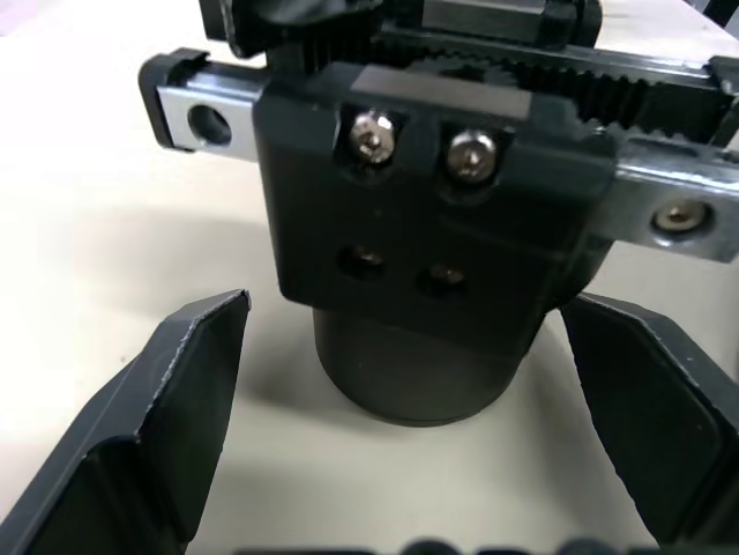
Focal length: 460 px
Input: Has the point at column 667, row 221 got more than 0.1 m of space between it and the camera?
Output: No.
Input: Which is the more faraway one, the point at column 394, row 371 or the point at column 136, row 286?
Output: point at column 136, row 286
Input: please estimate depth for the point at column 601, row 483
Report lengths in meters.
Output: 0.084
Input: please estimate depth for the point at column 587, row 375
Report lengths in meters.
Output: 0.087
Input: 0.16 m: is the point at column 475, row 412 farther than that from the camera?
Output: No.
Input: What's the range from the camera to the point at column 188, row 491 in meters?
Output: 0.067
